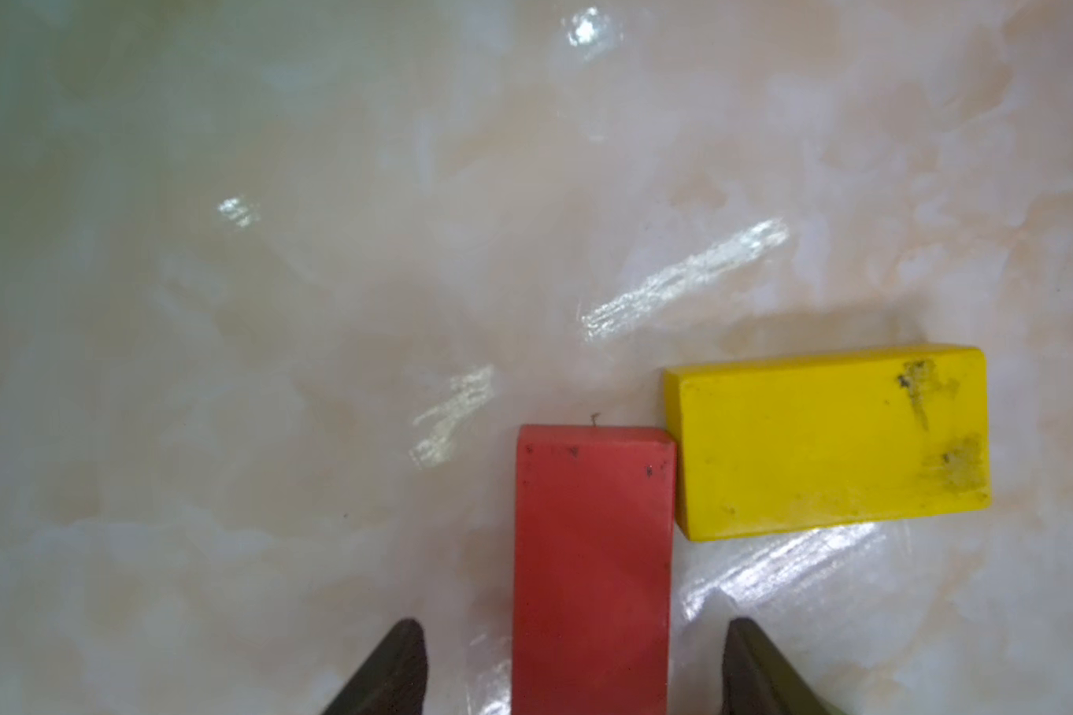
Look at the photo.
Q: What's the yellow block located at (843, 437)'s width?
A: Around 3 centimetres.
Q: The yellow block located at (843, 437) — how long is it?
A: Around 6 centimetres.
